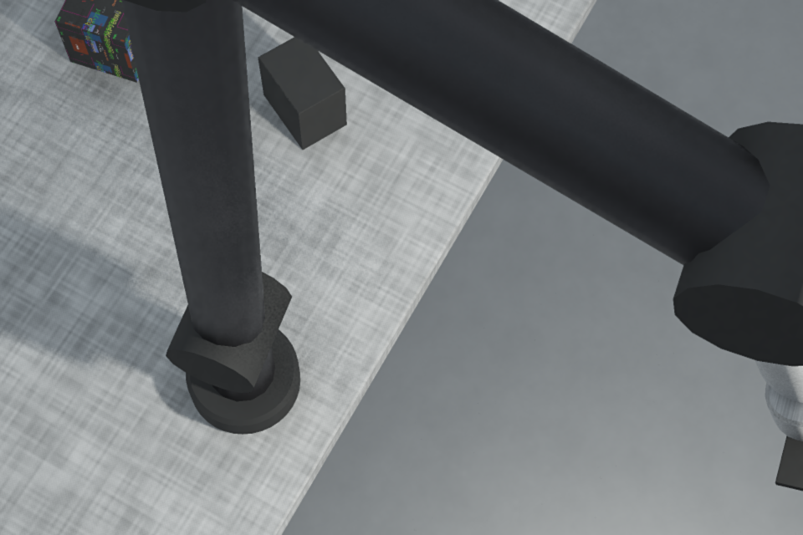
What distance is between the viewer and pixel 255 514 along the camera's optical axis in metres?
1.27

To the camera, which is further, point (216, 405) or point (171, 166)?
point (216, 405)

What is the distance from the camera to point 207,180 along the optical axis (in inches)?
33.43

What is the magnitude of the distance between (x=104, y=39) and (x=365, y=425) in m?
0.82

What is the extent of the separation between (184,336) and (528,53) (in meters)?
0.59

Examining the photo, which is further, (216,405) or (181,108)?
(216,405)

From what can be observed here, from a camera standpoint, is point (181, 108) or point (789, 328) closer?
point (789, 328)

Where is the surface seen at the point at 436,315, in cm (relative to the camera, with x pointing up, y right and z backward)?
(-6.8, 4.9, -208.6)

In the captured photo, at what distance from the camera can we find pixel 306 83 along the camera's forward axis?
1.35 metres

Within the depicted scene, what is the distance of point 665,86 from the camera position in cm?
223.1

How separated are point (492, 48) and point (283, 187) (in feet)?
2.60

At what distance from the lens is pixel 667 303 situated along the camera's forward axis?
2098 millimetres

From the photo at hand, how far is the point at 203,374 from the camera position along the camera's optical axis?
118.0cm

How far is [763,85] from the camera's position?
2.23 m

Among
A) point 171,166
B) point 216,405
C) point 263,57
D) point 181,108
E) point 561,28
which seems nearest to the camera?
point 181,108

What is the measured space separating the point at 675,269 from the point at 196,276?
123.5cm

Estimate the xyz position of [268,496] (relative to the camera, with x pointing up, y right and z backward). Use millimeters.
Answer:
(-199, -116, -1279)

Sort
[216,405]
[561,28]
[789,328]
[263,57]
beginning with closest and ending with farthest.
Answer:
[789,328] → [216,405] → [263,57] → [561,28]

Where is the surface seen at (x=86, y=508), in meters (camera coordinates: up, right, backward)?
(-0.209, -0.273, -1.272)

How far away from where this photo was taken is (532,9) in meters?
1.47

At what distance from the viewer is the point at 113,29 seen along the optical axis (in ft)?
4.48

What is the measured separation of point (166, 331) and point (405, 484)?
0.73m

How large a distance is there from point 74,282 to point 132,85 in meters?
0.21
